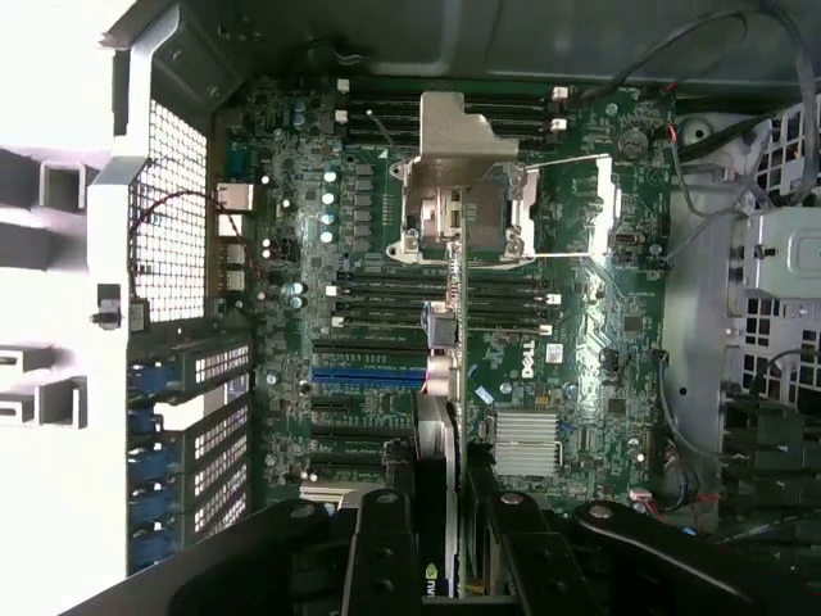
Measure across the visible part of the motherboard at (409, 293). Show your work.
Physical size ≈ 30.2 cm
Opposite edges: (221, 288), (662, 300)
Size in the image = √((662 − 221)² + (300 − 288)²) = 441 px
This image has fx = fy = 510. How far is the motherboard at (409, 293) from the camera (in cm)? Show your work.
Depth = focal length × physical size ÷ size in the image = 510 × 30.2 ÷ 441 = 34.9 cm
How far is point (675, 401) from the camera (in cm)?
36.5
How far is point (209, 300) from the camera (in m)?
0.32
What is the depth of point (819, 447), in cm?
27.8
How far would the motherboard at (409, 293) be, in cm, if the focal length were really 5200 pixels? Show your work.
Depth = focal length × physical size ÷ size in the image = 5200 × 30.2 ÷ 441 = 356.1 cm
